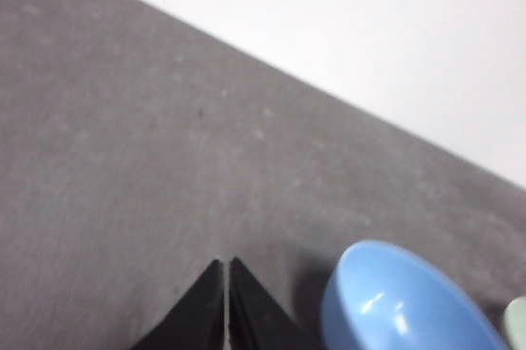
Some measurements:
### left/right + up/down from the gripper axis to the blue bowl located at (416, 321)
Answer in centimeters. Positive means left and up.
-14.2, -15.4

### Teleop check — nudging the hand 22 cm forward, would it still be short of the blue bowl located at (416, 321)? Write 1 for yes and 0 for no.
0

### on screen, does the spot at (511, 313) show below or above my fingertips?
below

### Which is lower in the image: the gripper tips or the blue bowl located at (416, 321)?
the blue bowl located at (416, 321)

